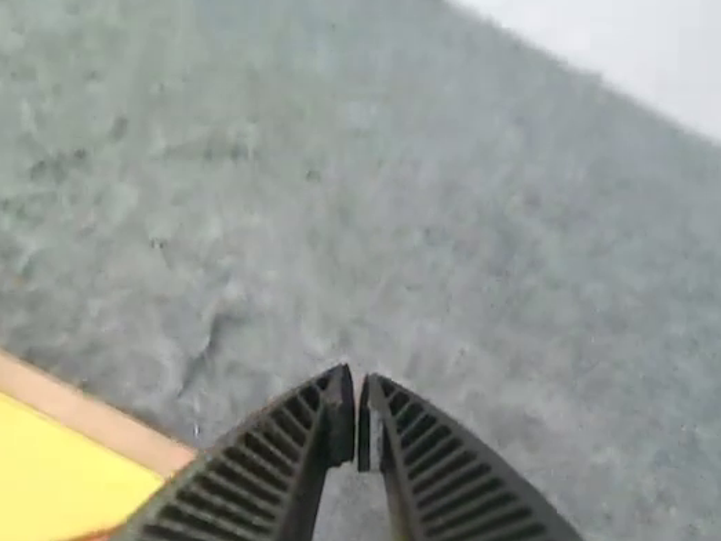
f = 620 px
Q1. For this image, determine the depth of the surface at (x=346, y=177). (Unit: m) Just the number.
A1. 0.256

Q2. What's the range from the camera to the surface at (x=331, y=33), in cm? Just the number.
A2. 32.0

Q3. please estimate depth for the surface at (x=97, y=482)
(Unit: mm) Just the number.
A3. 168

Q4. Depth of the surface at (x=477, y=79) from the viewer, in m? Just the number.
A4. 0.323

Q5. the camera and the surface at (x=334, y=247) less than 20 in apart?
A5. Yes.

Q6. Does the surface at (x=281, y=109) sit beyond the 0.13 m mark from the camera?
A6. Yes.

